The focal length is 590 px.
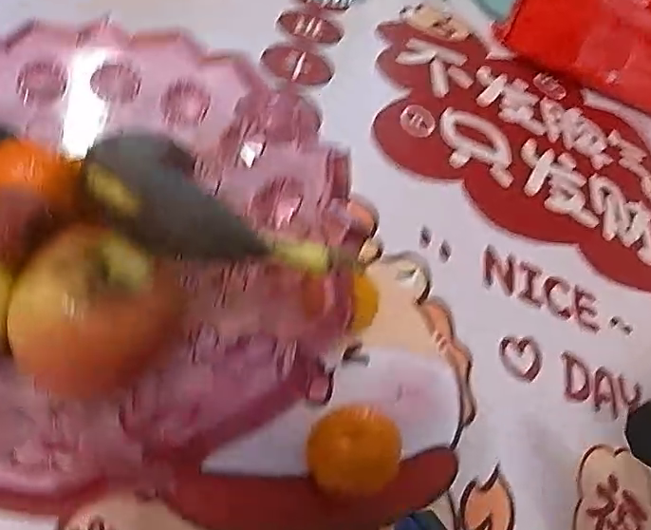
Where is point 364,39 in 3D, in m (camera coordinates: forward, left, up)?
(0.488, -0.044, 0.197)

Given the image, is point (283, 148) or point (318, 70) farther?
point (318, 70)

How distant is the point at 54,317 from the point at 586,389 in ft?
0.97

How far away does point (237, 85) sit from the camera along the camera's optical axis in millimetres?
299

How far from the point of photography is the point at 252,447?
0.809ft

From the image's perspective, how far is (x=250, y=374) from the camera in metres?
0.20

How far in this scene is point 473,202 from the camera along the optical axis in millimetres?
390

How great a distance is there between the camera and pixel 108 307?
0.19 metres

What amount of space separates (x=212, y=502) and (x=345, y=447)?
0.06m

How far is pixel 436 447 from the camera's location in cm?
27.3

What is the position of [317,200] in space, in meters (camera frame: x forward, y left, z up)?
(0.260, 0.003, 0.028)

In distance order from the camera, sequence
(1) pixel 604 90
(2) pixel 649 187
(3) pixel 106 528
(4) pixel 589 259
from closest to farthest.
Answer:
(3) pixel 106 528
(4) pixel 589 259
(2) pixel 649 187
(1) pixel 604 90

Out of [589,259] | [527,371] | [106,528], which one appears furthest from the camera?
[589,259]

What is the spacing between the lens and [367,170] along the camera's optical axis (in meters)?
0.38

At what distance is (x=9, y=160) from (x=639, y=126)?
1.998ft

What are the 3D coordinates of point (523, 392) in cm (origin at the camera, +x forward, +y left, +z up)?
(30.9, -11.3, -6.5)

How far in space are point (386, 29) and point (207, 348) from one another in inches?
15.32

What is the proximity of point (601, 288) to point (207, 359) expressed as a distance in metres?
0.29

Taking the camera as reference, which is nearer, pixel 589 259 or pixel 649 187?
pixel 589 259

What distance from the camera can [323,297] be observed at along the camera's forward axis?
0.22 metres

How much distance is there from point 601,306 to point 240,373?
0.913 feet

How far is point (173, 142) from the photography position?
0.28 meters

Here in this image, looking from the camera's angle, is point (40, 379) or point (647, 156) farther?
point (647, 156)
